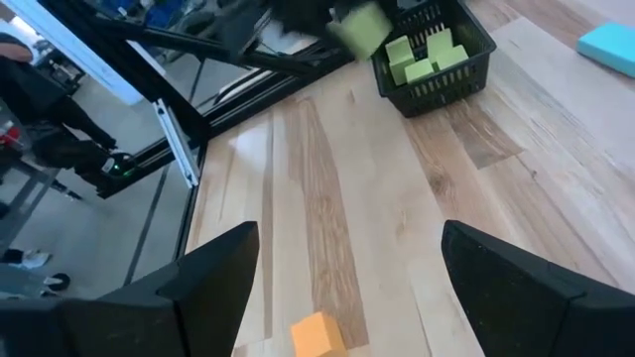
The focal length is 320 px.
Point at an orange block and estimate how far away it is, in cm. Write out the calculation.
Location: (317, 335)
Edge pixels: (291, 334), (340, 334)
Size in pixels = 340 − 291 = 49 px
Real size ≈ 3.9 cm
Distance from the camera = focal length × real size / size in pixels = 320 × 3.9 / 49 = 25.5 cm
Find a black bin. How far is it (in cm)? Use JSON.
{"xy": [436, 59], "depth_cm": 35.0}
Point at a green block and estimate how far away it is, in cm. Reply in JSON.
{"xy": [362, 28], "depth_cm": 27.5}
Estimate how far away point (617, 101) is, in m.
0.259
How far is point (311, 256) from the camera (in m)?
0.320
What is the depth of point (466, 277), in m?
0.090
